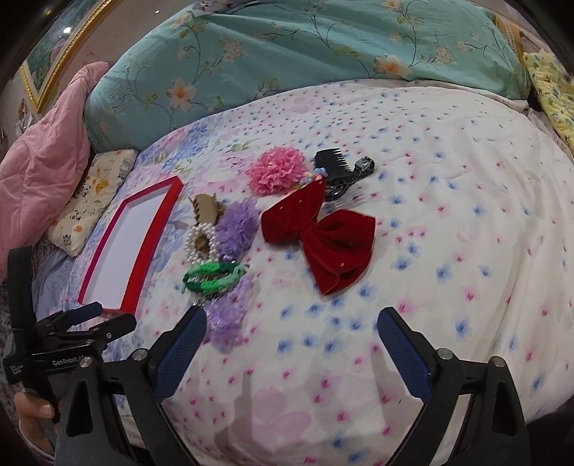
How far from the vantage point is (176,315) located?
24.6 cm

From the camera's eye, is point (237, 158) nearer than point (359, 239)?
No

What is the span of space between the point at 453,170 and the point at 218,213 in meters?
0.319

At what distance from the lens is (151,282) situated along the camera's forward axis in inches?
11.28

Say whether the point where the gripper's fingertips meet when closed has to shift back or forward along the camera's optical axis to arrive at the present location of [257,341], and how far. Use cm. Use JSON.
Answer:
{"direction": "forward", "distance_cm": 5.1}

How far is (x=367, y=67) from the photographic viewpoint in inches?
15.48

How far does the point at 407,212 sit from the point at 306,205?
0.105m

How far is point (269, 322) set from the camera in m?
0.188

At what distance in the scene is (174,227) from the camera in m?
0.345

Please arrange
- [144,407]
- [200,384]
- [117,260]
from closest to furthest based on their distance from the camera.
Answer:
[144,407] → [200,384] → [117,260]

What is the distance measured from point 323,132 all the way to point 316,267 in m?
0.293

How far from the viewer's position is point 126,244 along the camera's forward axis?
37.0cm

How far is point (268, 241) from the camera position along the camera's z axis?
0.249 meters

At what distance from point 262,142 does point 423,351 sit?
1.531 feet

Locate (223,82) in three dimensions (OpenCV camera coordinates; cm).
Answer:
(-18.2, -43.6, 44.8)

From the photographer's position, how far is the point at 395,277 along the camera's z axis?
0.542ft

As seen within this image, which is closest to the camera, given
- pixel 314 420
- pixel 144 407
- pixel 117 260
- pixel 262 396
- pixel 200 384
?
pixel 144 407

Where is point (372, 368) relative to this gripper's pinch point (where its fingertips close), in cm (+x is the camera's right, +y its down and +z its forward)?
(5.6, 5.0, 0.2)

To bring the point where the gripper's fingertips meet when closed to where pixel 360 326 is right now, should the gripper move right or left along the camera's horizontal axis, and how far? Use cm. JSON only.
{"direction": "right", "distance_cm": 5.1}

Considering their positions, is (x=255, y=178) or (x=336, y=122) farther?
(x=336, y=122)

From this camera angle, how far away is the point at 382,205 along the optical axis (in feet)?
0.714

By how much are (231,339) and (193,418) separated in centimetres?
9.8

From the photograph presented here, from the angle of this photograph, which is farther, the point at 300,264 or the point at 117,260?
the point at 117,260

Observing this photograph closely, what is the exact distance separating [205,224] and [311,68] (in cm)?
47.2

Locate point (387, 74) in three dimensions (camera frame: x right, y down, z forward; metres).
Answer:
(0.247, -0.440, 0.397)

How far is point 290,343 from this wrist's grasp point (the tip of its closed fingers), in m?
0.057

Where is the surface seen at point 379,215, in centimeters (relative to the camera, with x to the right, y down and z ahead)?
(9.0, -3.1, 21.1)
